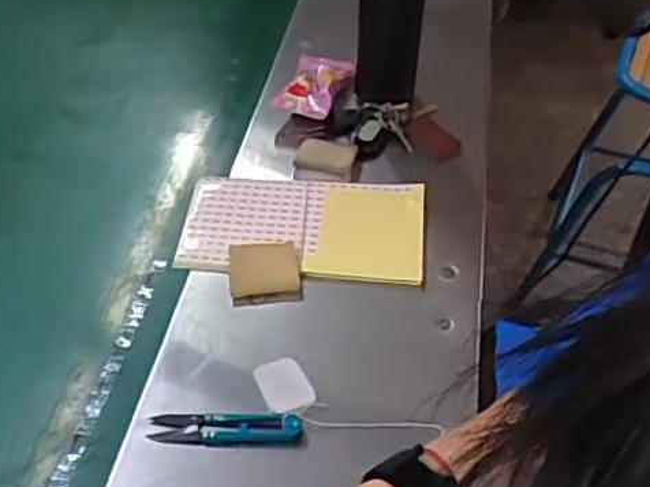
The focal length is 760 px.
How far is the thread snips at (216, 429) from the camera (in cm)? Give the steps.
Edges: (147, 434), (304, 434)
Real span ≈ 11.2 cm
Span in the image = 304 − 147 = 157 px
Distance from the camera = focal length × real span ÷ span in the image = 760 × 11.2 ÷ 157 = 54.2 cm
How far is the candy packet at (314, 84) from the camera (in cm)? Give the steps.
Edges: (333, 58), (297, 115)
Real span ≈ 7.3 cm
Span in the image = √((333 − 297)² + (115 − 58)²) = 67 px
Distance from the camera = focal length × real span ÷ span in the image = 760 × 7.3 ÷ 67 = 82.8 cm
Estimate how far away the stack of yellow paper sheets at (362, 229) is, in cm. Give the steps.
Edges: (305, 235), (424, 235)
Real span ≈ 10.7 cm
Span in the image = 424 − 305 = 119 px
Distance from the camera = focal length × real span ÷ span in the image = 760 × 10.7 ÷ 119 = 68.3 cm
